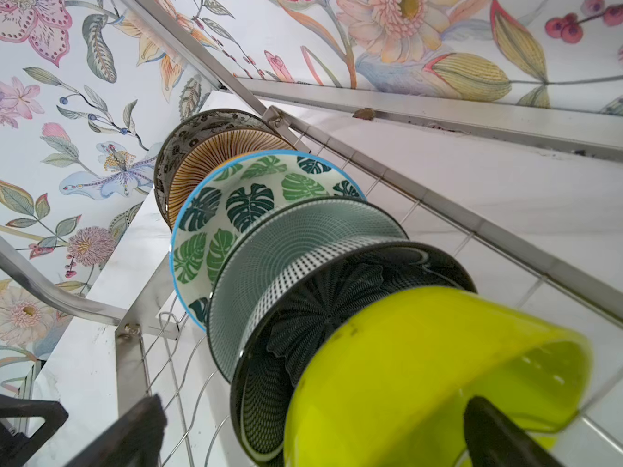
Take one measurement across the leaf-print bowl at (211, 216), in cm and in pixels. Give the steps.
True size: about 10.7 cm
Opposite edges: (173, 277), (320, 158)
Size in pixels = sqrt((320 - 173)^2 + (277 - 158)^2) = 189 px
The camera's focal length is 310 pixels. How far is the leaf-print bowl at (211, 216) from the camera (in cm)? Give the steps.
Depth = focal length * true size / size in pixels = 310 * 10.7 / 189 = 17.6 cm
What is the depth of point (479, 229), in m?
0.20
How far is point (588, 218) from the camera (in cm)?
16.6
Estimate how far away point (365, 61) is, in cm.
32.5
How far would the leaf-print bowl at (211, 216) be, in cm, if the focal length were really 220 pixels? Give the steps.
Depth = focal length * true size / size in pixels = 220 * 10.7 / 189 = 12.5 cm
